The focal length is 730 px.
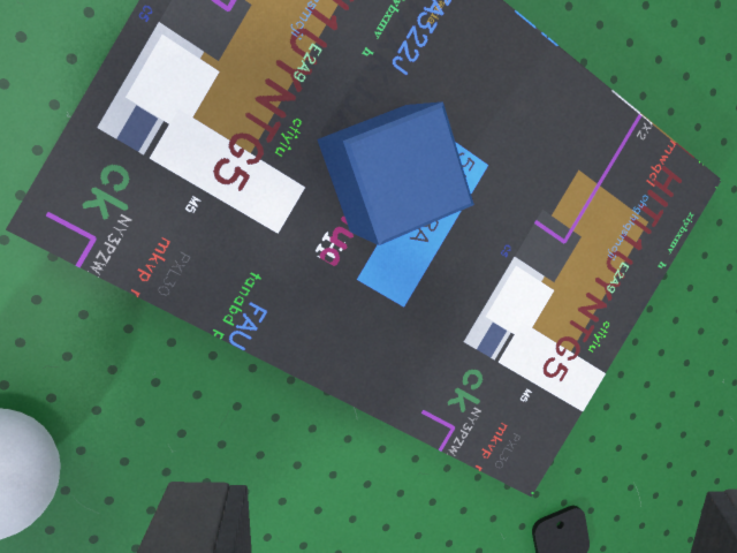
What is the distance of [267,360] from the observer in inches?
10.71

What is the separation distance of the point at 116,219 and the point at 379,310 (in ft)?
0.335

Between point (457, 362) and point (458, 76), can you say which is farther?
point (457, 362)

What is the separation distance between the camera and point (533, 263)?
0.983 ft

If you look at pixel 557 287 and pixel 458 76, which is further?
pixel 557 287

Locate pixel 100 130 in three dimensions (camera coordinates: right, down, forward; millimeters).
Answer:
(-88, -48, 239)

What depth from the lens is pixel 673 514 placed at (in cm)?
36.7

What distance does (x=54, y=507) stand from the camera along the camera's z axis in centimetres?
27.0

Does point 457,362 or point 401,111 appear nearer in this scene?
point 401,111

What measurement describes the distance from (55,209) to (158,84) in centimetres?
5.3

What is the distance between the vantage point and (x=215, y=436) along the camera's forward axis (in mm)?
285

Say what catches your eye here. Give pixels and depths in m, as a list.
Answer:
- book [274, 251]: 0.265 m
- block [396, 172]: 0.236 m

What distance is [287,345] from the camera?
0.273 m

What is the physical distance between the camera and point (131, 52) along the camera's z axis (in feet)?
0.778

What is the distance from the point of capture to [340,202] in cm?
26.6

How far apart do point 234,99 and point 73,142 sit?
55mm

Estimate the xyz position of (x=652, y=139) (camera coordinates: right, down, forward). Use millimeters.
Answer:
(118, -57, 306)

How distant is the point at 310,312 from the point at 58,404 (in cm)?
9.8
